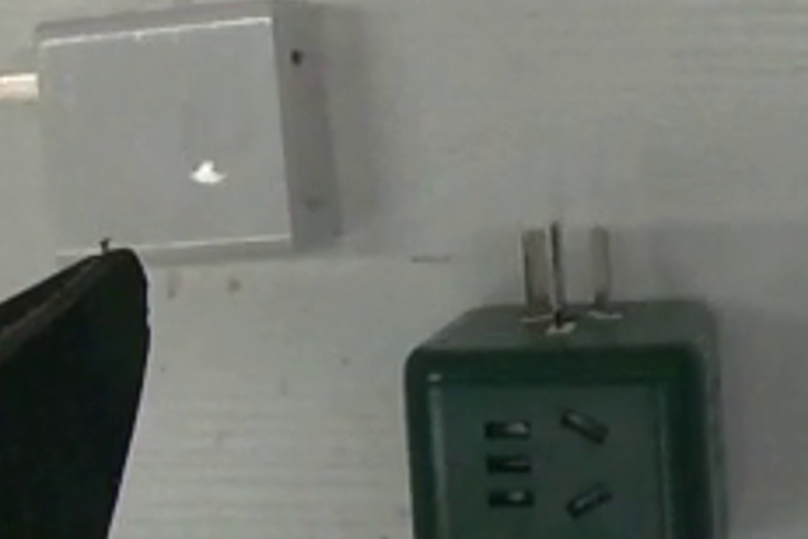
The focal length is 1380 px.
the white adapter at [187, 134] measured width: 60 mm.
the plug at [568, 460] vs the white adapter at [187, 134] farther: The white adapter.
